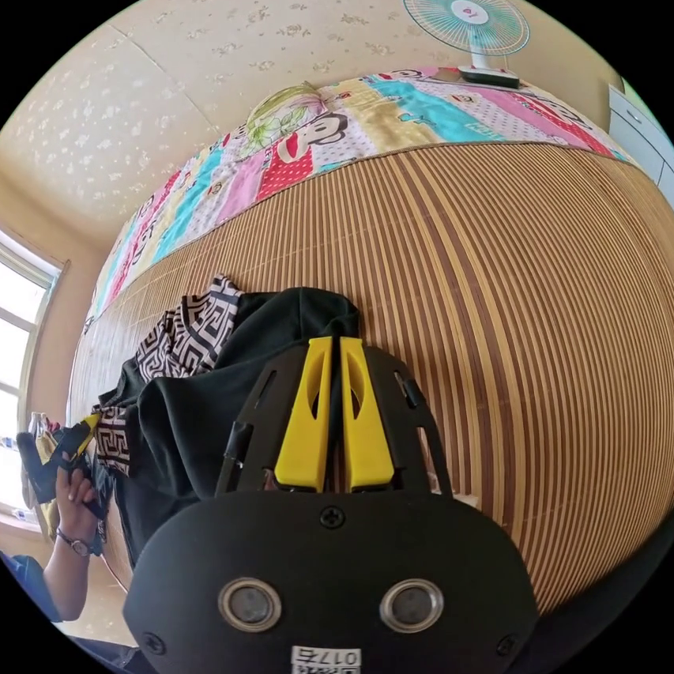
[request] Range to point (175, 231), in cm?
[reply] Roughly 47.2 cm.
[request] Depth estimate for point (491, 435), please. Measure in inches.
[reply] Roughly 5.1 in.
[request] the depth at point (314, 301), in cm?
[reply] Roughly 20.3 cm.
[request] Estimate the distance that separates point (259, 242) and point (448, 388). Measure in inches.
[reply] Roughly 11.7 in.
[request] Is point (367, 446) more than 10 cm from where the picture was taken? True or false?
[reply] False.
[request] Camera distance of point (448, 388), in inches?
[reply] Roughly 6.1 in.
